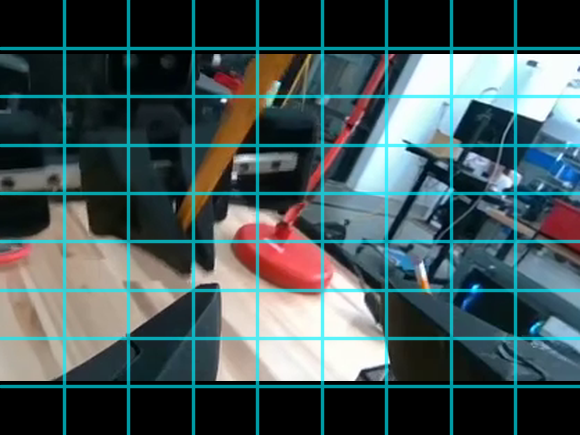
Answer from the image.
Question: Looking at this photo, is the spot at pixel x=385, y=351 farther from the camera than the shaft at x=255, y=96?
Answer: Yes

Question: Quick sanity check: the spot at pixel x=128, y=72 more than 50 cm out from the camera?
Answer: No

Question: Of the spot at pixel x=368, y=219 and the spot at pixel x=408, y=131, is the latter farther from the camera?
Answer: Yes

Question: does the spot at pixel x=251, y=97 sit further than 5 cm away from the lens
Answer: Yes

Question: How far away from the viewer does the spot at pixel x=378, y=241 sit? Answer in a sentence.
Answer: In camera coordinates, the spot at pixel x=378, y=241 has a depth of 393 cm.

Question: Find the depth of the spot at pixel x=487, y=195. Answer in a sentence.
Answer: The distance between the lens and the spot at pixel x=487, y=195 is 328 cm.

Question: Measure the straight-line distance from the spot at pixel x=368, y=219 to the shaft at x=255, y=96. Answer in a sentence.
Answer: A straight line from the spot at pixel x=368, y=219 to the shaft at x=255, y=96 would be 445 cm long.

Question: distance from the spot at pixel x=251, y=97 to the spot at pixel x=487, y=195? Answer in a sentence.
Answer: The 3D distance between the spot at pixel x=251, y=97 and the spot at pixel x=487, y=195 comes to 347 cm.

